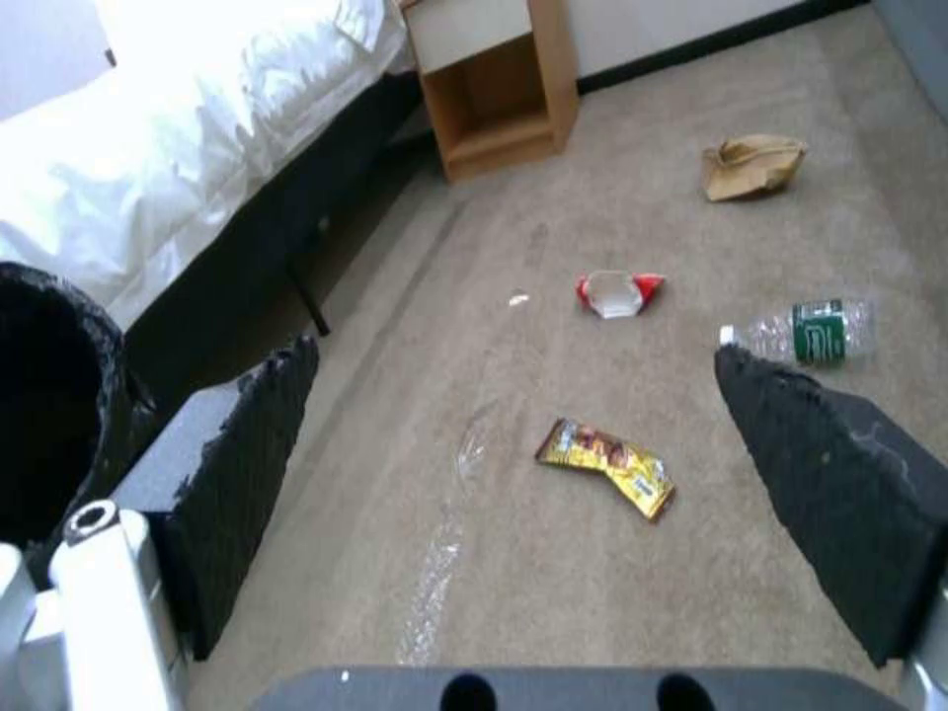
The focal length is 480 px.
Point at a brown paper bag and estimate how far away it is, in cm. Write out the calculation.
Position in the image: (749, 164)
Endpoints: (748, 135), (759, 189)
Span in pixels = √((759 - 748)² + (189 - 135)²) = 55 px
Actual span ≈ 10.3 cm
Depth = focal length · actual span / span in pixels = 480 · 10.3 / 55 = 89.9 cm
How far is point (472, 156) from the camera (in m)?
1.595
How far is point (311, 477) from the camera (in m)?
0.905
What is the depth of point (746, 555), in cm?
53.6
